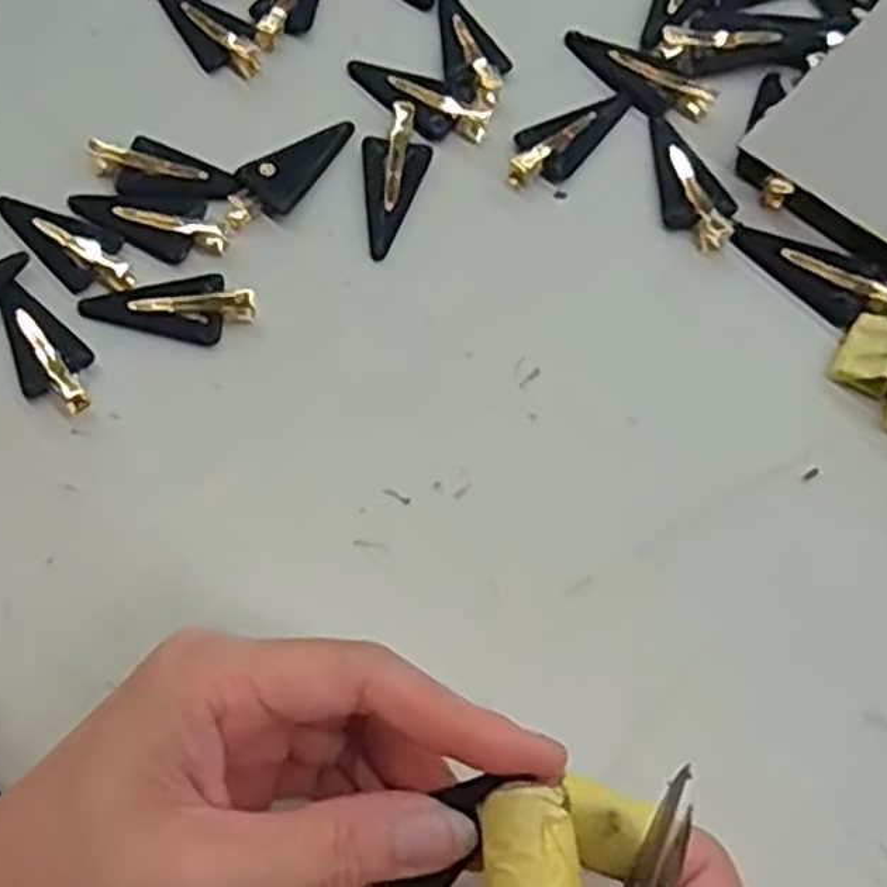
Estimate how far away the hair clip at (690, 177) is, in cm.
35.2
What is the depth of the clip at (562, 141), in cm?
36.2
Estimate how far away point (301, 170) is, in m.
0.355
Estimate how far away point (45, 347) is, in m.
0.323
